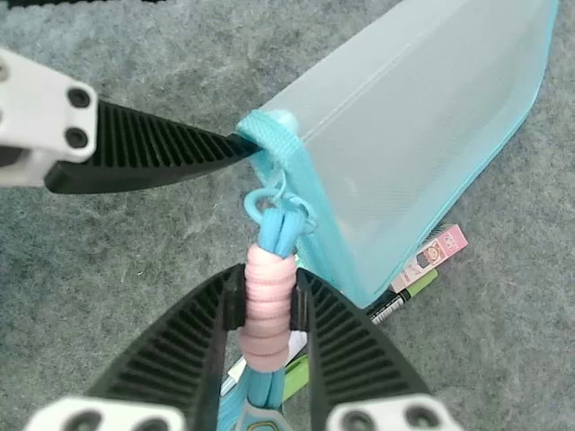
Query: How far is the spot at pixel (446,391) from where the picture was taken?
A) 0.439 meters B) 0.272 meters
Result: B
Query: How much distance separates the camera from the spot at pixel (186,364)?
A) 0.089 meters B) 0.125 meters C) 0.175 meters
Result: A
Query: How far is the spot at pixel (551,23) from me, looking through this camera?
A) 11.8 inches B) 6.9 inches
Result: A
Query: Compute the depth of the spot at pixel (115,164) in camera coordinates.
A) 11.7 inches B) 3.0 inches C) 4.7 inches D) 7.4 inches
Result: C
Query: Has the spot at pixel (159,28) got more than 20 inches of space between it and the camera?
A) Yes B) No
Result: B
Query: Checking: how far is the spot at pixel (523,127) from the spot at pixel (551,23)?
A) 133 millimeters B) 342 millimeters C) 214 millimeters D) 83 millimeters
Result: D
